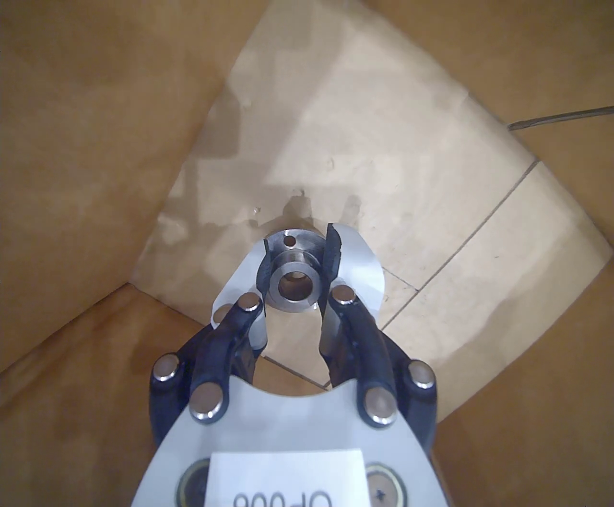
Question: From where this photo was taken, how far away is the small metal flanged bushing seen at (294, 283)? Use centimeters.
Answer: From where the picture was taken, the small metal flanged bushing seen at (294, 283) is about 14 cm away.

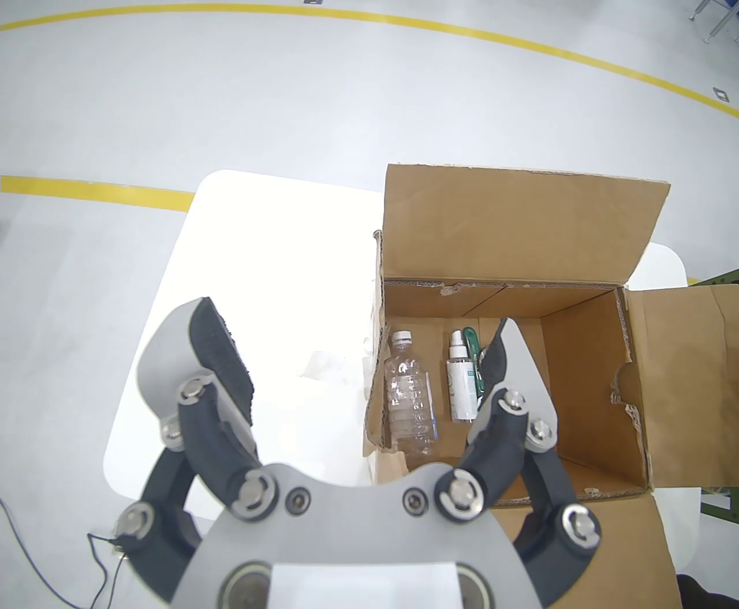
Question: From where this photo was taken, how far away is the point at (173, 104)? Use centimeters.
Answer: From where the picture was taken, the point at (173, 104) is about 134 cm away.

